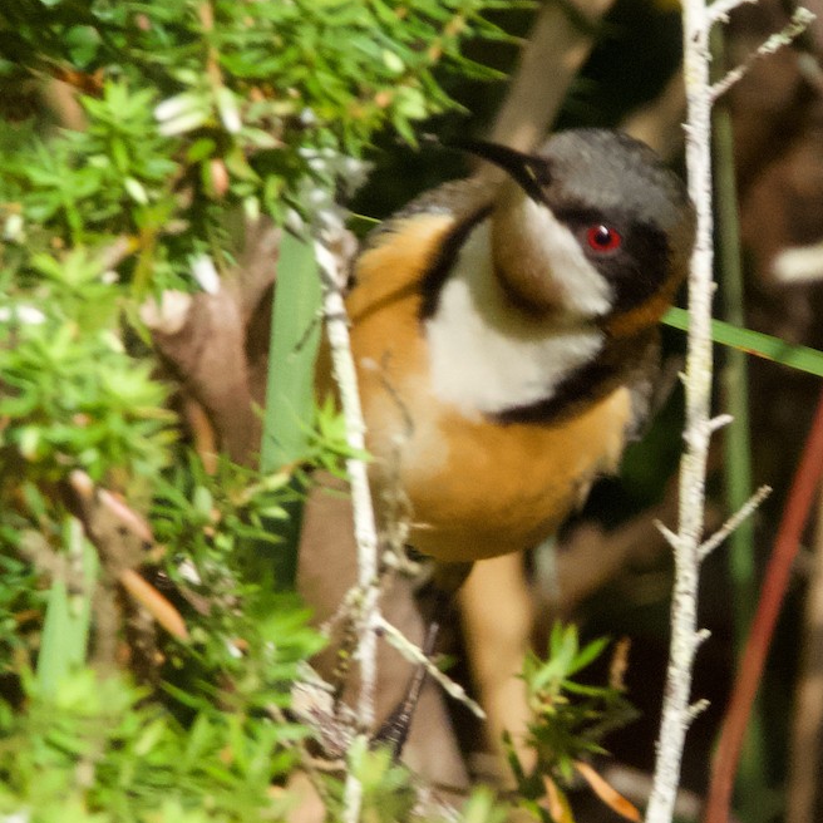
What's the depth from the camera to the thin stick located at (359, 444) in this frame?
38.0 cm
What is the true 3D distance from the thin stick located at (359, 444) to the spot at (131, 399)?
6.5 cm
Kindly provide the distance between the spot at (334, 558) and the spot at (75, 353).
19.9 cm
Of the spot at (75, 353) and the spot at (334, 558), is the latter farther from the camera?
yes
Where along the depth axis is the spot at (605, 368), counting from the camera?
52.6 cm
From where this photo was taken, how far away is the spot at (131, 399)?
32.1 cm
